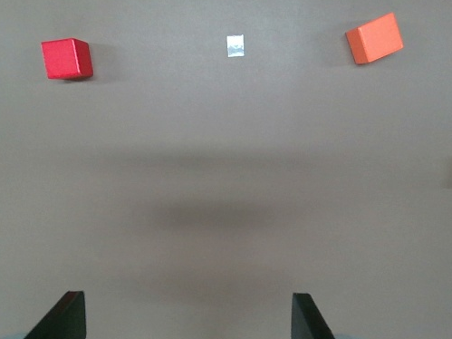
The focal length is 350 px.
To be level with the red block at [67, 55], the gripper must still advance 0.335 m.
Depth aside, aligning with the orange cube needs a move of 0.227 m right and 0.205 m up.
Measured left/right from the fingertips, the red block at [67, 55] sits 0.190 m left.
On the wrist cam picture, the red block at [67, 55] is away from where the fingers aim, vertically, by 0.188 m up.
Measured along the approach axis, the fingertips are short of the orange cube by 0.324 m.
